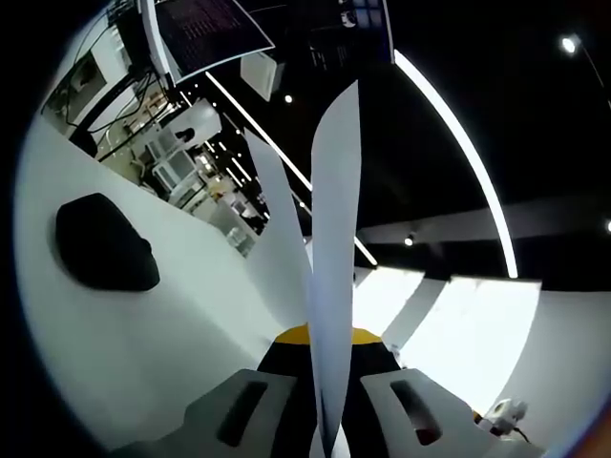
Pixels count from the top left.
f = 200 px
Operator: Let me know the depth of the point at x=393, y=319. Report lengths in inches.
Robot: Roughly 124.1 inches.
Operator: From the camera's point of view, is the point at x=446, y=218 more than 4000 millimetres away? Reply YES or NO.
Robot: NO
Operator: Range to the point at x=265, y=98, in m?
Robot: Approximately 2.712 metres.
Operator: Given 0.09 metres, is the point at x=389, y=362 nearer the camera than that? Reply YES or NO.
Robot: YES
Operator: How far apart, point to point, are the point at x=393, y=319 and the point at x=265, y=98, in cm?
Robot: About 433.2 centimetres, straight-line.
